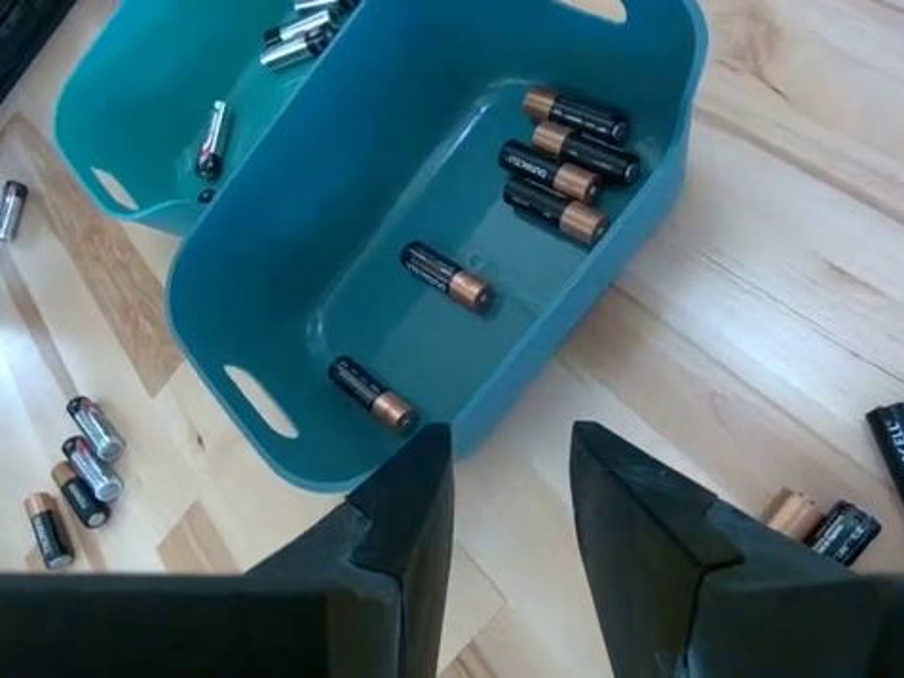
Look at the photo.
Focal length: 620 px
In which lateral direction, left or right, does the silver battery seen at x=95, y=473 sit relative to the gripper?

Left

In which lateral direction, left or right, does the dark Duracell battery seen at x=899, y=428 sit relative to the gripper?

Right

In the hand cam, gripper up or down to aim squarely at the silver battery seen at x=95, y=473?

Down

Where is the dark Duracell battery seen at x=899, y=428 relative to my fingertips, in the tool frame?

Right by 12.8 cm, down by 3.3 cm and forward by 7.3 cm

